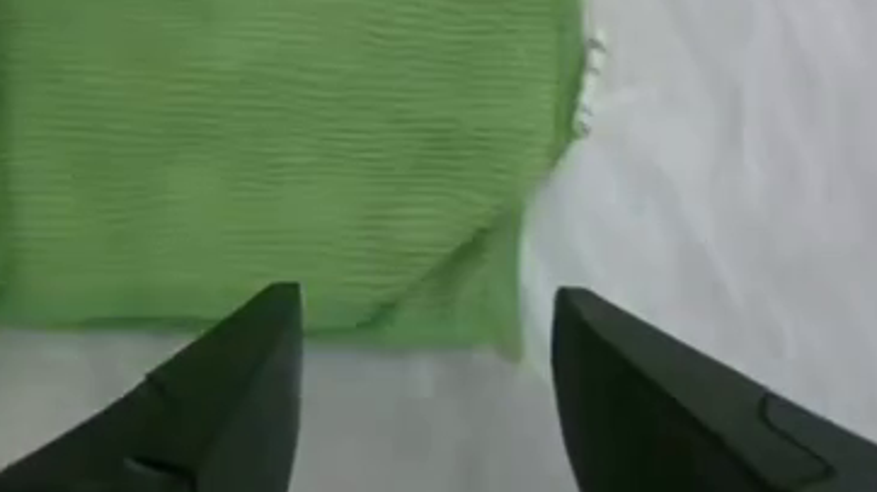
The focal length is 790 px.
The gripper, to aim squarely at the towel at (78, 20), must move in the image up.
In the gripper's forward direction, the gap from the tips to the towel measures 6.2 cm.
The off-center distance of the towel from the gripper centerline is 6.7 cm to the left.
